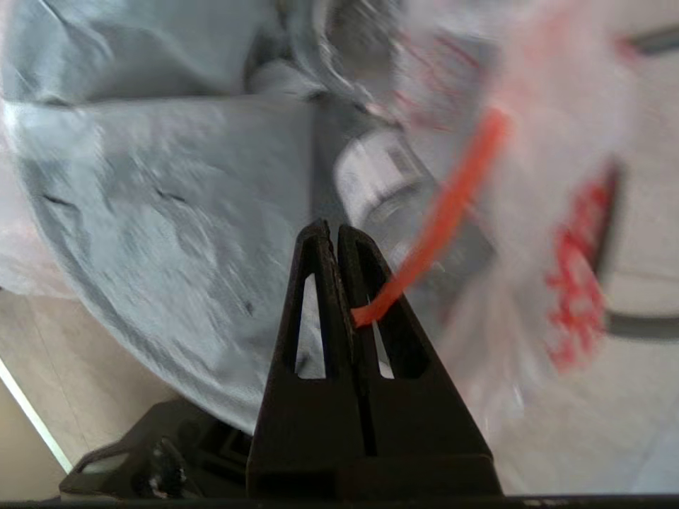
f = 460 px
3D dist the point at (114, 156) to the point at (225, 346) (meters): 0.112
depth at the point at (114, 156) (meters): 0.205
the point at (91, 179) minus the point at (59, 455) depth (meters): -0.833
